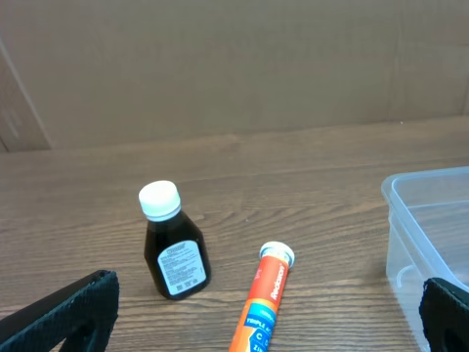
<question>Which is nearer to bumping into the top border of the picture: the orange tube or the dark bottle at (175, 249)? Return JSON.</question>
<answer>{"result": "the dark bottle"}</answer>
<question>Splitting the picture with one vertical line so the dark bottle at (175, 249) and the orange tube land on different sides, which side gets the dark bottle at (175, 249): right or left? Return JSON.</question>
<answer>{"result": "left"}</answer>
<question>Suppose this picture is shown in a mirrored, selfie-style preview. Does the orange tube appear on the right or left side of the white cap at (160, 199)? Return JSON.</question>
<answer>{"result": "left"}</answer>
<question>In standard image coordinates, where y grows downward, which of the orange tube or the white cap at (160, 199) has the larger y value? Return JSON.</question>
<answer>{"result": "the orange tube"}</answer>
